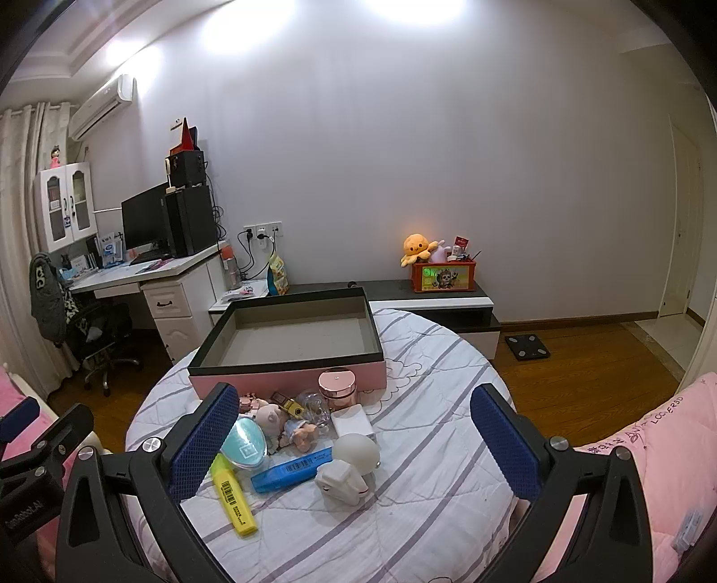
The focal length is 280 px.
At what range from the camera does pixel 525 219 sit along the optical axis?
1354mm

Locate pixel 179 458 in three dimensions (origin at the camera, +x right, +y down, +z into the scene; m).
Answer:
(-0.050, 0.044, 0.059)

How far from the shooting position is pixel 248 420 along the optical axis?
0.28 metres

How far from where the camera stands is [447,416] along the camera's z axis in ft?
0.98

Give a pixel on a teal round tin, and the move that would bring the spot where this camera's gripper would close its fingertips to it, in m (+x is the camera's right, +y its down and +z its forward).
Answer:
(244, 444), offset (-0.114, 0.107, 0.119)

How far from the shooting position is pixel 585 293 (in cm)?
149.0

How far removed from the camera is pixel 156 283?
1108 millimetres

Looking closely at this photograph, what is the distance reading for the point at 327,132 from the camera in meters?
1.26

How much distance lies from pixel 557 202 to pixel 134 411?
285.9cm

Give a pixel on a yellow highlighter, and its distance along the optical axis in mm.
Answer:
[233, 500], 201 mm

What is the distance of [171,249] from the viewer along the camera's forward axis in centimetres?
123.8

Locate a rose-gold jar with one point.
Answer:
[337,388]

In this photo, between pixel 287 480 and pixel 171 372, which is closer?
pixel 287 480

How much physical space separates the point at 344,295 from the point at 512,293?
1446 mm

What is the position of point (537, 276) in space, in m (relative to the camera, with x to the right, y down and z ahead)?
(1.187, -0.198, 1.492)

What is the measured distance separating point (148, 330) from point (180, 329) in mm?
1162

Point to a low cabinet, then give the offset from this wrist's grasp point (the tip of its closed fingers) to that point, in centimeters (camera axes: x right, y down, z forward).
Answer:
[430,300], offset (37.3, -7.0, 116.6)

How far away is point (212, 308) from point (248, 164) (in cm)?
83.6

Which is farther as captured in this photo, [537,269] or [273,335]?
[537,269]

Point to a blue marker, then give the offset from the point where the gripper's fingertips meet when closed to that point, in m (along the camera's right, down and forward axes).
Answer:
(291, 469), offset (-0.063, 0.126, 0.111)

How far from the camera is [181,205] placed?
3.771 feet

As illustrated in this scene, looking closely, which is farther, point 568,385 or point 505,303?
point 505,303
